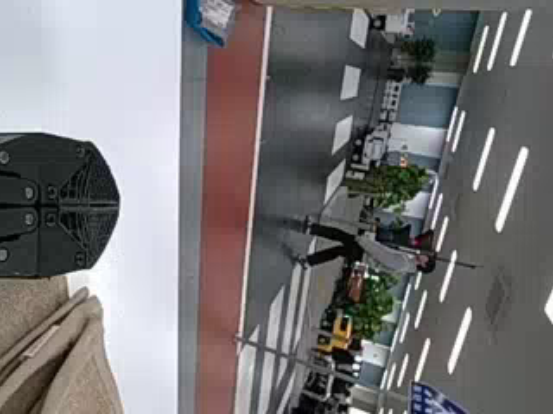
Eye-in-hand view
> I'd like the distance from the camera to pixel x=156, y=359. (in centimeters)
Around 49.8 centimeters.
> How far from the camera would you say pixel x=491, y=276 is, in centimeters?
Around 575.6 centimeters.
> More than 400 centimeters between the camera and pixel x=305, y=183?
Yes.
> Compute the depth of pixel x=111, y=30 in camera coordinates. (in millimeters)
Around 301 millimeters.
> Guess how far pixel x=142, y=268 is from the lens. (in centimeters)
Around 42.3 centimeters.
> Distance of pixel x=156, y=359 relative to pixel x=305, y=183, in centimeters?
Around 460.5 centimeters.
